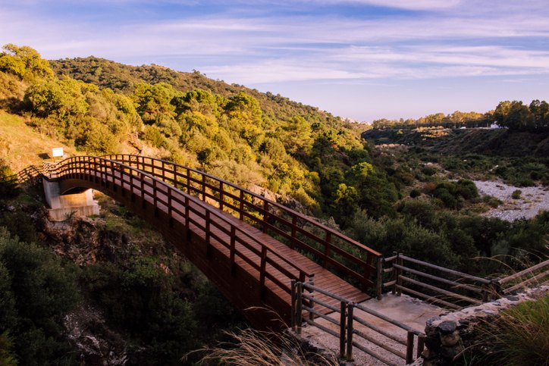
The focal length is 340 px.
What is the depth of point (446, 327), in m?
3.561
